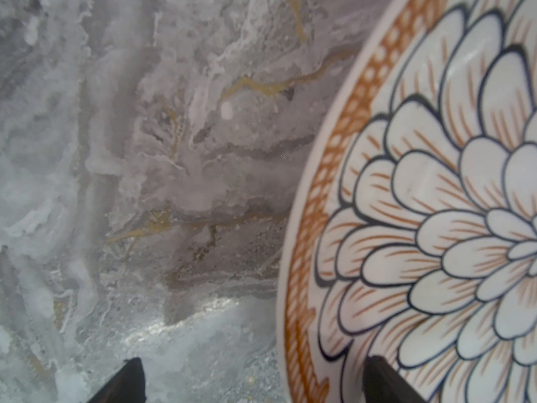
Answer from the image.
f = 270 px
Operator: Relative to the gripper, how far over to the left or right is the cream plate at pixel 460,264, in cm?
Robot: Right 7.4 centimetres.
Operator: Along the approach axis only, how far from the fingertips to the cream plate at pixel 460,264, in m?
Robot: Roughly 0.019 metres.
